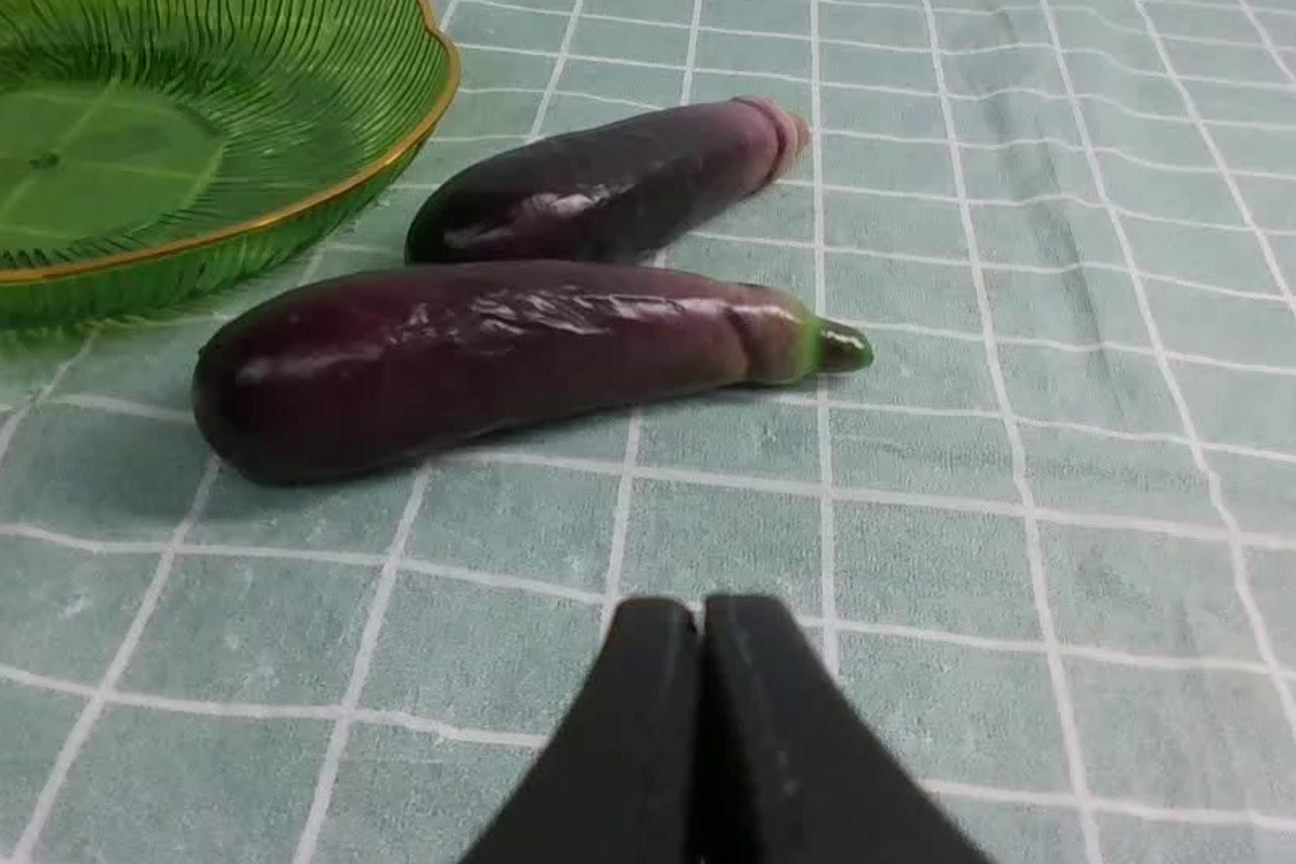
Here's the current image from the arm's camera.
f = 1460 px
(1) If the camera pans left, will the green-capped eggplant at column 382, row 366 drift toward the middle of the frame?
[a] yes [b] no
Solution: a
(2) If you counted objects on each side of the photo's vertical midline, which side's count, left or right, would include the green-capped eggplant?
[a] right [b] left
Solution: b
